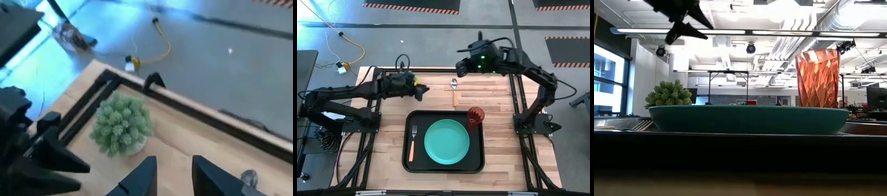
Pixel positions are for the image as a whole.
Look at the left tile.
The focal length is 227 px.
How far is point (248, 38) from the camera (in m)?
1.804
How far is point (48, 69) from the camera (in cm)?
240.0
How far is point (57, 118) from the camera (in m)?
0.337
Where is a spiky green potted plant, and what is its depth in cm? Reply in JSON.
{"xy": [123, 125], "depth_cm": 49.1}
